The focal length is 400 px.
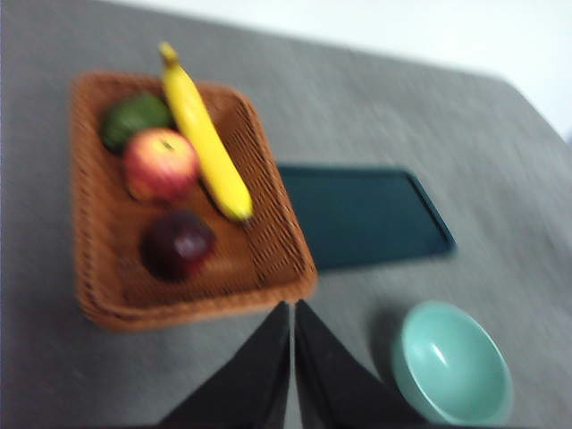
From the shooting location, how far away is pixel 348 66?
0.803 metres

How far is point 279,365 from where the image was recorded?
9.4cm

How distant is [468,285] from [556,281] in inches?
7.43

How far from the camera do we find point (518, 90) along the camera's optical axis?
1107mm

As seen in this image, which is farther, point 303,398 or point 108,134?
point 108,134

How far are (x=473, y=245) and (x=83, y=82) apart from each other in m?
0.548

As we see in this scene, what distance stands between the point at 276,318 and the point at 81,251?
10.04 inches

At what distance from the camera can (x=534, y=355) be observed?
516mm

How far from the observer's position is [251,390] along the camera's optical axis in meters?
0.077

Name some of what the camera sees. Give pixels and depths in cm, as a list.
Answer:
- plum (178, 243): 33.9 cm
- red apple (159, 163): 37.4 cm
- green fruit (134, 117): 41.2 cm
- yellow banana (203, 139): 43.7 cm
- brown wicker basket (103, 299): 29.3 cm
- flat dark tray (362, 214): 54.7 cm

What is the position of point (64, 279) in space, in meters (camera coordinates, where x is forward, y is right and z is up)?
(0.353, -0.197, -0.056)

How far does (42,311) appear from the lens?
0.331 metres

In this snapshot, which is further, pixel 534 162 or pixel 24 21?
pixel 534 162

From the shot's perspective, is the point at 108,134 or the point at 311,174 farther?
the point at 311,174

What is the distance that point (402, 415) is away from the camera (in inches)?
2.71

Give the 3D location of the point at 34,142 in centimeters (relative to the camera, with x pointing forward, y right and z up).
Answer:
(42.3, -26.8, 7.5)

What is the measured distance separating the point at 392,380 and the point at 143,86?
41.2 centimetres

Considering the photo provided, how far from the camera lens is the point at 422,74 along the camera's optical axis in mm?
917
